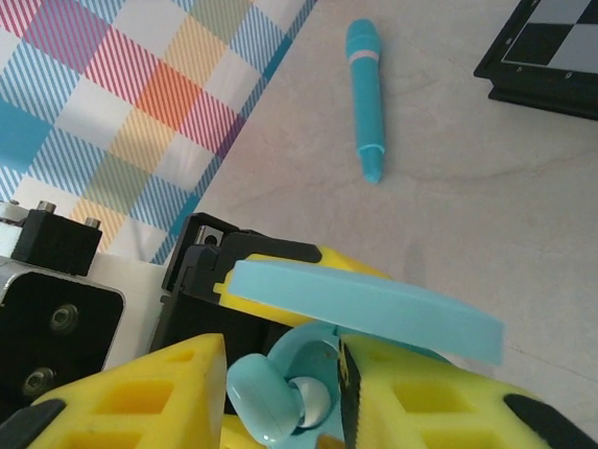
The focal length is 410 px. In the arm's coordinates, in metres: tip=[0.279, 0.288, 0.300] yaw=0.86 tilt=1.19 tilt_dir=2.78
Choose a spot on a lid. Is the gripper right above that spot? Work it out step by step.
Lid: at (363, 309)
Where the gripper would land: (329, 369)
Error right in the image: about 0.029 m
Error up in the image: about 0.000 m
Image right, in the arm's axes = (cos(yaw), sin(yaw)) = (cos(0.86), sin(0.86)) = (0.652, 0.758)
Image up, in the arm's axes = (-sin(yaw), cos(yaw)) = (-0.758, 0.652)
Move = error right * image right + error up * image up = 0.029 * (0.652, 0.758) + 0.000 * (-0.758, 0.652) = (0.019, 0.022) m
Target = tip + move = (0.279, 0.288) + (0.019, 0.022) = (0.298, 0.310) m
Distance to move = sqrt(0.019^2 + 0.022^2) = 0.029 m
Lined up (within 0.02 m)? 0.029 >= 0.02, so no
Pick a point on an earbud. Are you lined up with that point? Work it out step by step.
Earbud: at (264, 401)
Where the gripper would land: (329, 369)
Error right in the image: about -0.007 m
Error up in the image: about -0.009 m
Image right, in the arm's axes = (cos(yaw), sin(yaw)) = (cos(0.86), sin(0.86)) = (0.652, 0.758)
Image up, in the arm's axes = (-sin(yaw), cos(yaw)) = (-0.758, 0.652)
Move = error right * image right + error up * image up = -0.007 * (0.652, 0.758) + (-0.009) * (-0.758, 0.652) = (0.002, -0.011) m
Target = tip + move = (0.279, 0.288) + (0.002, -0.011) = (0.281, 0.277) m
Distance to move = sqrt(0.002^2 + (-0.011)^2) = 0.011 m
Lined up (within 0.02 m)? 0.011 < 0.02, so yes
